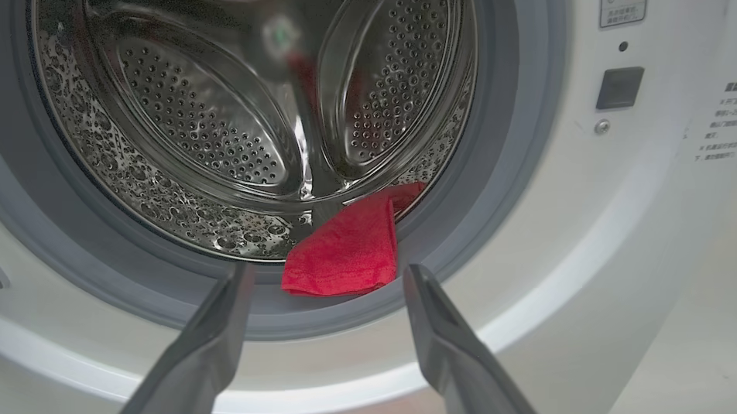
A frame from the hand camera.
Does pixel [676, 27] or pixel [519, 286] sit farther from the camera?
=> pixel [519, 286]
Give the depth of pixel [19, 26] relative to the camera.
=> 20.9 centimeters
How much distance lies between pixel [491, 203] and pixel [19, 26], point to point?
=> 30.1 centimeters
